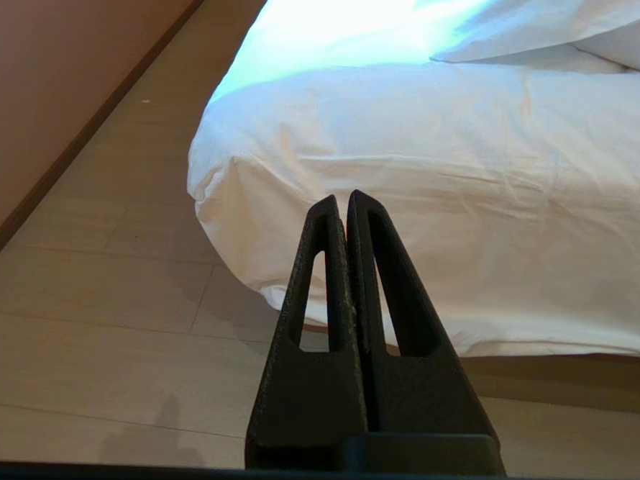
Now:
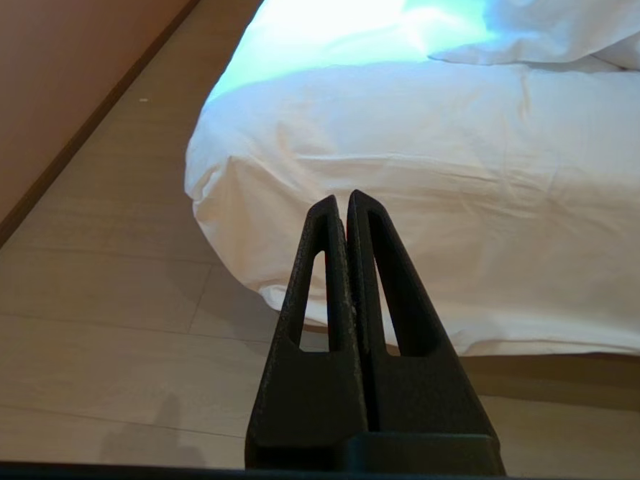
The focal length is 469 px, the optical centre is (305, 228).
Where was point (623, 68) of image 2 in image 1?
[625, 67]
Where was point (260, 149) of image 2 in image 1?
[262, 149]
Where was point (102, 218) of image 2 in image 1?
[104, 218]
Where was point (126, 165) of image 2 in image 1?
[128, 166]
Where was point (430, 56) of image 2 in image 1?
[432, 57]
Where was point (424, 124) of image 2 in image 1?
[426, 125]
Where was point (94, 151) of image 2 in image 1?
[96, 152]
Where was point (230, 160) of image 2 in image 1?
[232, 160]
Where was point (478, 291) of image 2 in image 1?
[479, 291]
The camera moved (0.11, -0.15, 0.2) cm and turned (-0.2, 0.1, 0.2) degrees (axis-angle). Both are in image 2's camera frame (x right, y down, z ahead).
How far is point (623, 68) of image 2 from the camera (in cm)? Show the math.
In image 1: (625, 67)
Lens distortion: small
Without the rotation = (625, 67) rotated by (0.2, -0.1, -0.2) degrees = (624, 64)
Parallax in y = 64 − 68 = -4 px, too small to triangulate
Estimated depth ≈ 57.3 cm
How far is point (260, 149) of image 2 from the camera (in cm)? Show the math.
In image 1: (262, 149)
Lens distortion: small
Without the rotation = (262, 149) rotated by (0.2, -0.1, -0.2) degrees = (261, 147)
Parallax in y = 147 − 149 = -2 px, too small to triangulate
Estimated depth ≈ 52.9 cm
